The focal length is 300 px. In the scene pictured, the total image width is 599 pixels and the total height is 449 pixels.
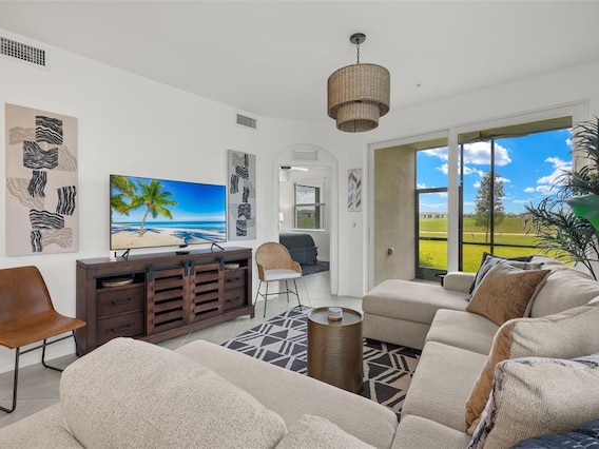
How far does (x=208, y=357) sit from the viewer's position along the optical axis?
4.95 feet

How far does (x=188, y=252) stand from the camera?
10.8ft

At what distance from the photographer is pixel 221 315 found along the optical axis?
3418mm

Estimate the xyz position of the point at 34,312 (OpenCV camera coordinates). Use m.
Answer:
(-2.08, 0.69, 2.39)

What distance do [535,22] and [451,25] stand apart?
0.65m

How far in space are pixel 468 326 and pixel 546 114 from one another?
2.77 m

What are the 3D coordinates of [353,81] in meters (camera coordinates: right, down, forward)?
(0.38, -1.00, 2.10)

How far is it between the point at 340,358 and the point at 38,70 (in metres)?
3.45

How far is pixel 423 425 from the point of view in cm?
104

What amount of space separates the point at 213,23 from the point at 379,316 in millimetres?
2886

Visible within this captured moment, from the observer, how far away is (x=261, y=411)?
24.4 inches

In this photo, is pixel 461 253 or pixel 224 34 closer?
pixel 224 34

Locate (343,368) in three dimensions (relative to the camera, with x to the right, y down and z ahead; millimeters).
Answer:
(287, 940, 1955)

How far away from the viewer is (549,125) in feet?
10.9

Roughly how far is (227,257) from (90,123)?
6.23ft

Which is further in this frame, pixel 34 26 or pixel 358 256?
pixel 358 256

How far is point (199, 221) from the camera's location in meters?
3.62

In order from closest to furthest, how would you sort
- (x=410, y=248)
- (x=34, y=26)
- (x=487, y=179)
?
(x=34, y=26) < (x=487, y=179) < (x=410, y=248)

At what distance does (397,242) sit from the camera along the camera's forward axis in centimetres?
461

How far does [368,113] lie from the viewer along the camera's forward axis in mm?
2256

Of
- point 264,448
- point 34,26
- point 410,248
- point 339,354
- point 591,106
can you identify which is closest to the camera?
point 264,448

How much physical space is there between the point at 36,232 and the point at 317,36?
2.93 metres

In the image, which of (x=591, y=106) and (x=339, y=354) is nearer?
(x=339, y=354)
